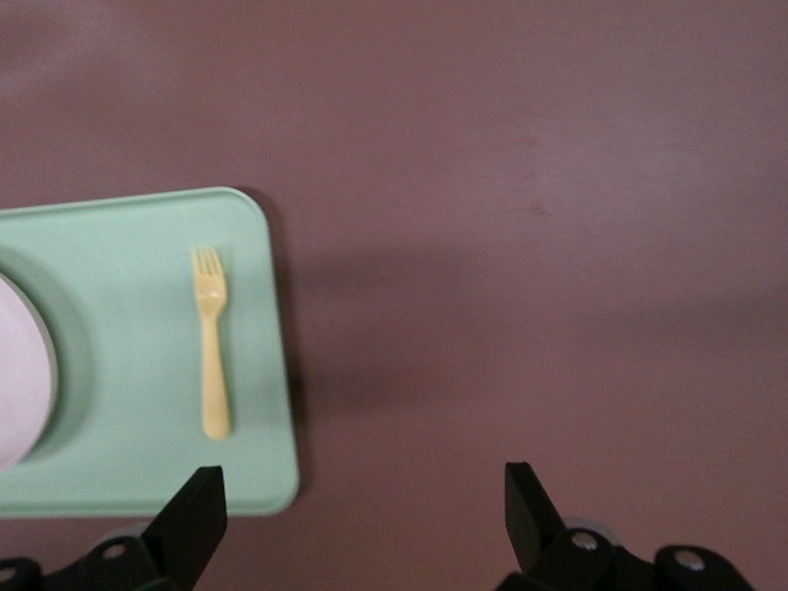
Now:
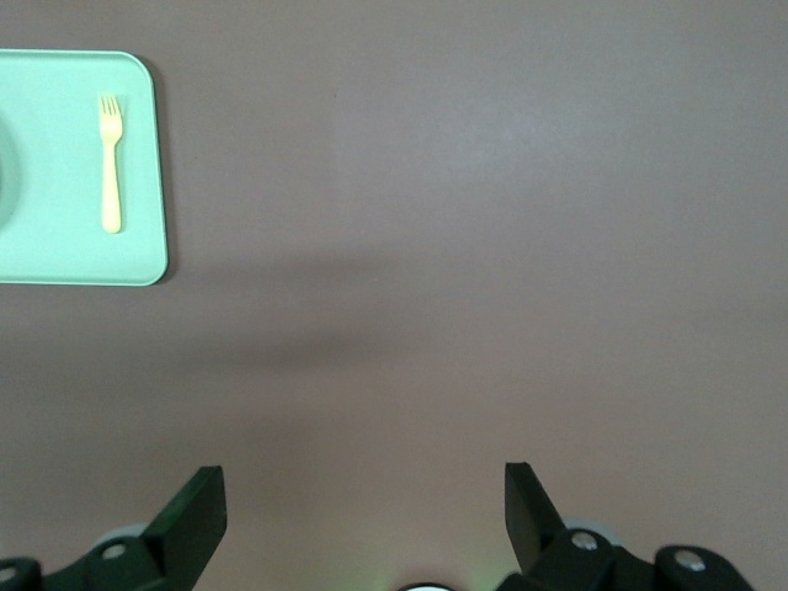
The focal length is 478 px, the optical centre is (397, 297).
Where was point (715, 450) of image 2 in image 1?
out of view
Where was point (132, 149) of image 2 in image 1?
[241, 319]
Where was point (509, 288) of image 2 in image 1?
out of view
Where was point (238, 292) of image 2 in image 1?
[405, 511]
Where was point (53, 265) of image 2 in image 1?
[140, 485]
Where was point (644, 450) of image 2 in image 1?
out of view
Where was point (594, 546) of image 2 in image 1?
on the gripper
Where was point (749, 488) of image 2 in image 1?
out of view
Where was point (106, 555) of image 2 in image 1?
on the gripper
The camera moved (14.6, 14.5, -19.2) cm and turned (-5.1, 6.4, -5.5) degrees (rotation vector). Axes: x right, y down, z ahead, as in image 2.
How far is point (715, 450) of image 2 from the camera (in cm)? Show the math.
Same point in image 1: out of view, so can't triangulate
Estimated depth: about 62.0 cm
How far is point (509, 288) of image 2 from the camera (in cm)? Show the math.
Same point in image 1: out of view, so can't triangulate
Estimated depth: about 58.0 cm
